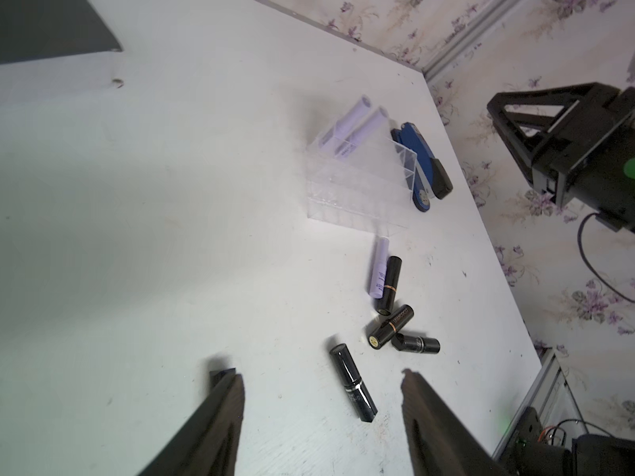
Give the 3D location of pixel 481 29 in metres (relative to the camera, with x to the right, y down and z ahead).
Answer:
(0.400, -0.475, 0.631)

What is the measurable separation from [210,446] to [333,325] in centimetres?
24.5

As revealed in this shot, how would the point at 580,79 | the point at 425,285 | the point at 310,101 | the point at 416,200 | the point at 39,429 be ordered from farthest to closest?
1. the point at 580,79
2. the point at 416,200
3. the point at 425,285
4. the point at 310,101
5. the point at 39,429

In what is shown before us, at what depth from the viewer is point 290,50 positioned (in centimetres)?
40.8

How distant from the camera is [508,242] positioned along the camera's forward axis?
2.193 ft

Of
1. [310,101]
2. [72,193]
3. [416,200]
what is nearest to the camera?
[72,193]

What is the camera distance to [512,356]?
0.512 m

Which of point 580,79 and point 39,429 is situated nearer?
point 39,429

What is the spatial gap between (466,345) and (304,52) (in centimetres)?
52.1

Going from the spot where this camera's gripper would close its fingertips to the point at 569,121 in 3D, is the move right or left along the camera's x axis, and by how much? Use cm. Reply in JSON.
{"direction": "right", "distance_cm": 19.3}

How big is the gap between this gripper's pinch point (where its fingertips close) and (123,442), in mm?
180

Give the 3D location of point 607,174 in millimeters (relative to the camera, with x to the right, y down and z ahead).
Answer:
(219, -45, 194)

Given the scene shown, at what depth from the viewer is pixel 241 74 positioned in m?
0.339

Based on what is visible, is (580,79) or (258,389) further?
(580,79)

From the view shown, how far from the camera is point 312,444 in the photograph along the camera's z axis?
0.254 metres

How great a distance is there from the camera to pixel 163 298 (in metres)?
0.223

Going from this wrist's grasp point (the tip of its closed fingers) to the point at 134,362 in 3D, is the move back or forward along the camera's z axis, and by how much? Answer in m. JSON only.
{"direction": "forward", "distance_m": 0.105}

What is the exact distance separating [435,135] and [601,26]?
34.3 centimetres

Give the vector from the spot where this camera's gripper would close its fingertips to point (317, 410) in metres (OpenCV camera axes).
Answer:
(-0.002, 0.111, 0.170)

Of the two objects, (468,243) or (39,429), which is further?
(468,243)

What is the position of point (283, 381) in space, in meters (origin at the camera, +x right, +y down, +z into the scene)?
(-0.032, 0.128, 0.256)

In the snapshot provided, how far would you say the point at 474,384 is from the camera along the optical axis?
418 millimetres

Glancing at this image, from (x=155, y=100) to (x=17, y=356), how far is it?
220 mm

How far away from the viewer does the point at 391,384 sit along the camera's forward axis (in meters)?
0.327

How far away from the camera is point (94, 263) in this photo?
0.205 metres

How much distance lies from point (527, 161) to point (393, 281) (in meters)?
0.192

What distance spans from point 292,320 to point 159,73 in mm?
276
